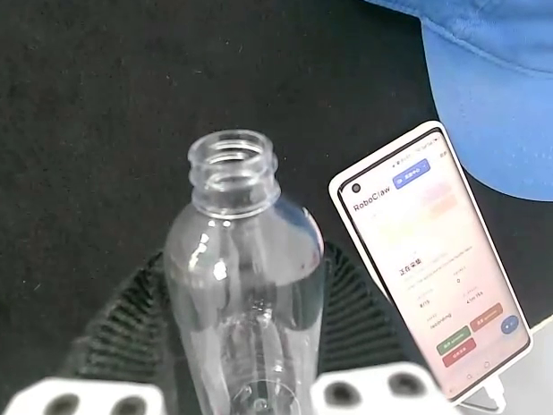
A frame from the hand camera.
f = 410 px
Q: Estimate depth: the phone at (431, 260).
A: 24.0 centimetres.
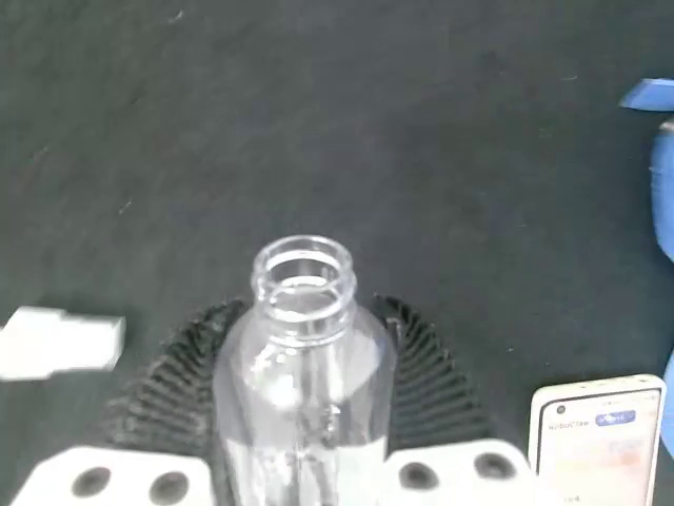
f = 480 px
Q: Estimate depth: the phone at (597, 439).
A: 26.1 centimetres.
